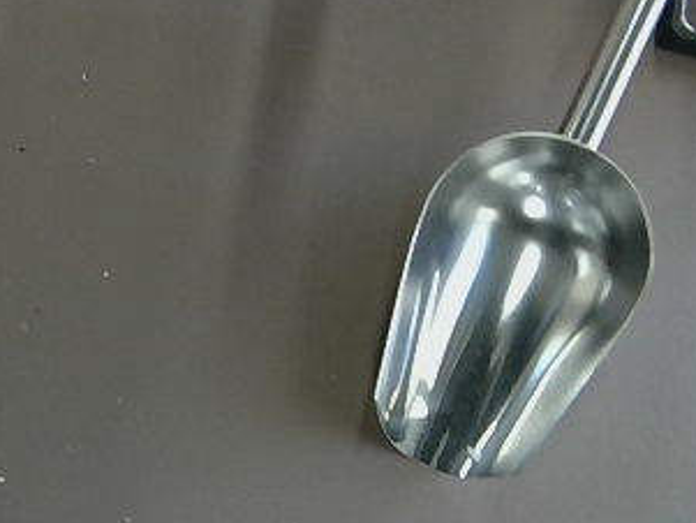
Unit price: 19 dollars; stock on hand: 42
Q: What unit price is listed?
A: 19 dollars
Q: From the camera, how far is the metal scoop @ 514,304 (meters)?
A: Maybe 0.466 metres.
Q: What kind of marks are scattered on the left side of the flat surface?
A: Small pale and dark specks
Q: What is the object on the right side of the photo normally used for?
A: It is used for scooping up loose things such as ice, flour or grain.
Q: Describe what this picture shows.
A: A shiny metal scoop lies on a plain grayish-brown surface, with a bit of a dark object at the top right corner.
